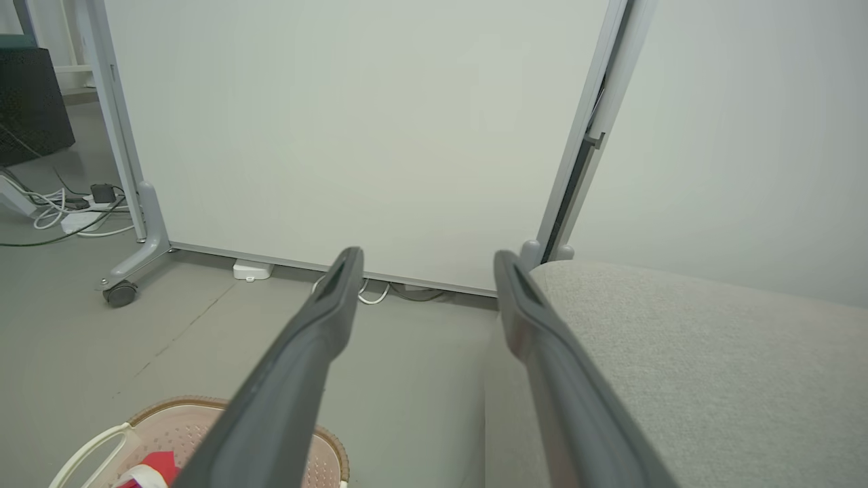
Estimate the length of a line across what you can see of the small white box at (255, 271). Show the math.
Actual size ≈ 9.8 cm
Edge pixels: (232, 268), (270, 274)
Apparent size = √((270 - 232)² + (274 - 268)²) = 38 px
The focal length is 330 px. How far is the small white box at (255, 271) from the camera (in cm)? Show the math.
Depth = focal length · actual size / apparent size = 330 · 9.8 / 38 = 85.1 cm
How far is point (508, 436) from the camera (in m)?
0.360
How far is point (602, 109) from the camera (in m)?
0.629
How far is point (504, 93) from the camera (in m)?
0.628
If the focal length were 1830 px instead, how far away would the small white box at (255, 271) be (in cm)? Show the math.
Depth = focal length · actual size / apparent size = 1830 · 9.8 / 38 = 471.9 cm
